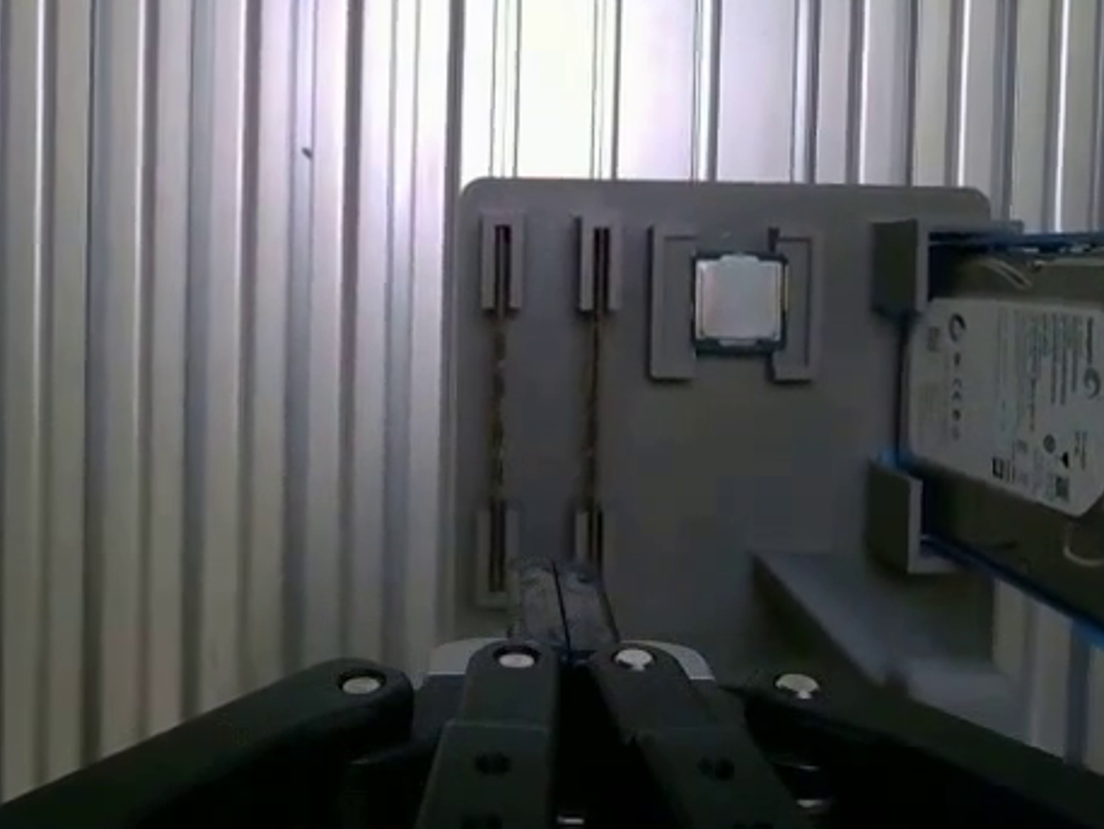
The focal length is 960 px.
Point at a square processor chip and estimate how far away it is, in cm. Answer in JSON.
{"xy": [740, 296], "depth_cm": 35.6}
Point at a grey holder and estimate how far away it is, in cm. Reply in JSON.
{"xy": [677, 474], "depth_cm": 36.9}
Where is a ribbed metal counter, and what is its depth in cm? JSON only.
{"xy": [194, 305], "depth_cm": 37.4}
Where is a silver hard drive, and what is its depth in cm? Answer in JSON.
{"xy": [1027, 402], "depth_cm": 28.5}
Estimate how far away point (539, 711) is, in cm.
9.9
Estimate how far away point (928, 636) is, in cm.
37.3
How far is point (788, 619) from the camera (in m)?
0.371
